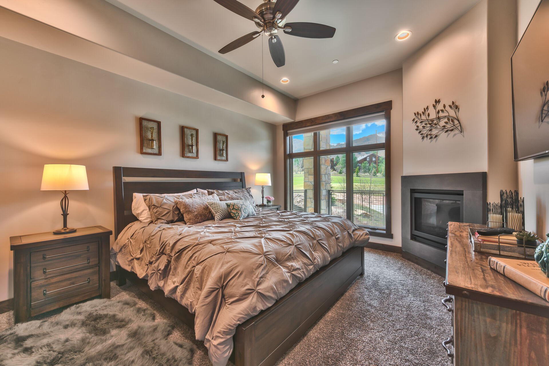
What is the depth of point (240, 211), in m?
2.859
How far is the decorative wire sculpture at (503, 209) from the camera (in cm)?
159.0
